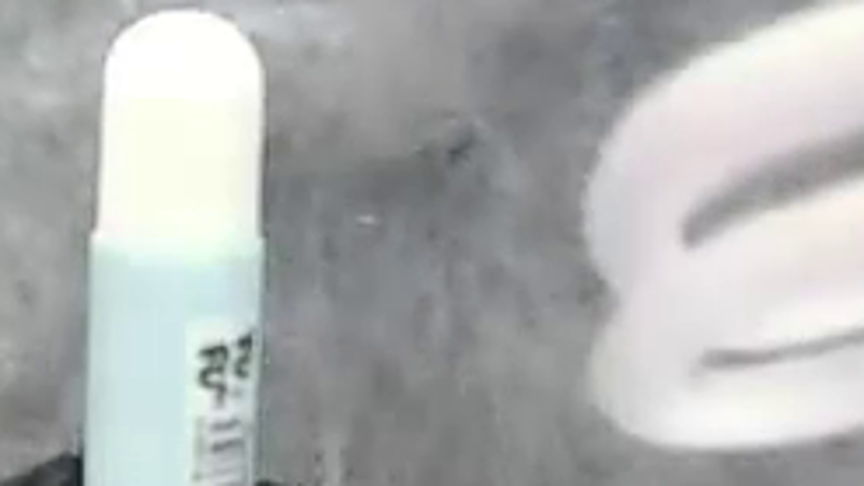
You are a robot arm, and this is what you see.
**In the real world, how wide is the white eraser seen at (183, 82)?**
13 millimeters

**From the image, estimate how long the white eraser seen at (183, 82) really is.**
18 millimeters

**depth of the light blue pen**
123 millimeters

**Compute the depth of the white eraser seen at (183, 82) in camera coordinates.**
120 millimeters

